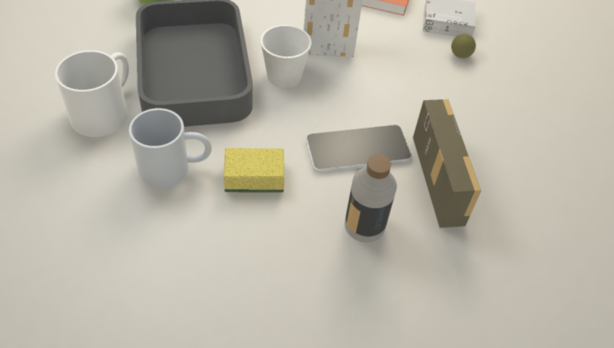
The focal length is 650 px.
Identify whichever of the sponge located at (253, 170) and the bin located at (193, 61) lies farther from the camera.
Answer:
The bin
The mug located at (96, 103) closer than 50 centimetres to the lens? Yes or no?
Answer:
No
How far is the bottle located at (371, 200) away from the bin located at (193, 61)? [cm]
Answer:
45.1 centimetres
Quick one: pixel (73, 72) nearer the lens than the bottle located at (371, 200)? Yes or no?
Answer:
No
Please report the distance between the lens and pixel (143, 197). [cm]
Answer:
91.9 centimetres
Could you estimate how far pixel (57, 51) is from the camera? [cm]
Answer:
109.8 centimetres
